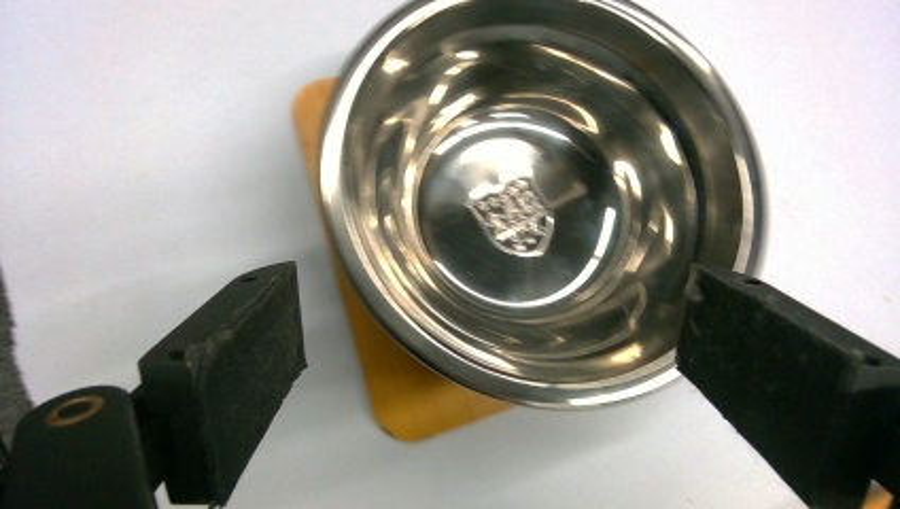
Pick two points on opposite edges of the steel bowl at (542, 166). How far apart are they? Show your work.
Real size ≈ 13.1 cm
Opposite edges: (325, 203), (758, 203)
Size in pixels = 758 − 325 = 433 px
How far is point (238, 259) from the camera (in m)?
0.167
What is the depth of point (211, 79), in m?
0.181
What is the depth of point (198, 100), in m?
0.178
